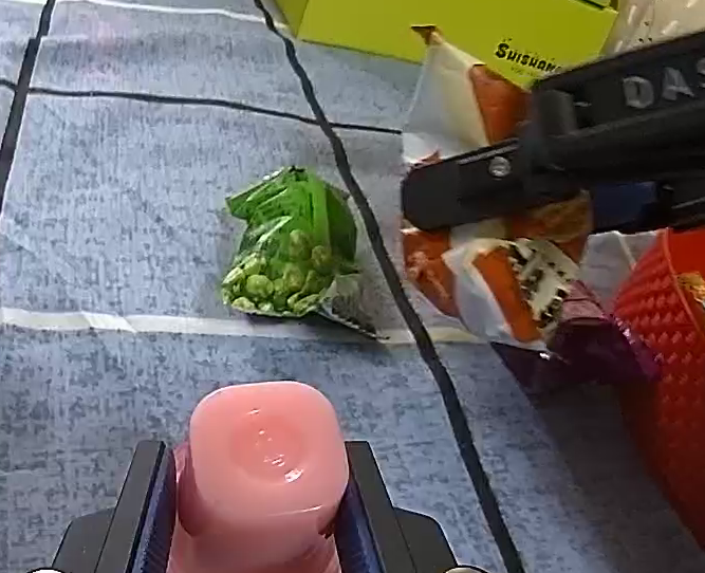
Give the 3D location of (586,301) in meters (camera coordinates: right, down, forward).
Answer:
(0.094, 0.006, 0.250)

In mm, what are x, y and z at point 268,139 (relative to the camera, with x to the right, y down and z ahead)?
(-41, -75, 321)

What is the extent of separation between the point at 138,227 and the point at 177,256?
2.2cm

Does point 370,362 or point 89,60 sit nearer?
point 370,362

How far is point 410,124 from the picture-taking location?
0.180 meters

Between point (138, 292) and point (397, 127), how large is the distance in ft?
0.700

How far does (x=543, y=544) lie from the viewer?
0.652ft

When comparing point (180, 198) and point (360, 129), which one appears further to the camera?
point (360, 129)

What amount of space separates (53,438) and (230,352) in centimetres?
6.6

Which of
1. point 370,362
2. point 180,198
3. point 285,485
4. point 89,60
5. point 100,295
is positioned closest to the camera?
point 285,485

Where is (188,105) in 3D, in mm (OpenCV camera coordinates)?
(-83, -94, 320)

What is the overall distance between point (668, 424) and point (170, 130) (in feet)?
0.848

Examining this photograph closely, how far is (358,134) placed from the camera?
0.354 m

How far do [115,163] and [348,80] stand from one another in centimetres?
18.7

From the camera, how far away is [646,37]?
3.090ft

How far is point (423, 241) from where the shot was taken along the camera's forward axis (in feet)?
0.579

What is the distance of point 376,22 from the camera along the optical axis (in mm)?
453

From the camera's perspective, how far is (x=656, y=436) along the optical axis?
23.8cm

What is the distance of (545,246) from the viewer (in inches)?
6.67

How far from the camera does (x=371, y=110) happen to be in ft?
1.266

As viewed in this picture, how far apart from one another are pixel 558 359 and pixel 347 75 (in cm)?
24.7

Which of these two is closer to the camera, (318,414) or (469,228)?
(318,414)

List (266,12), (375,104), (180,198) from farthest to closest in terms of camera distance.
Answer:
(266,12)
(375,104)
(180,198)
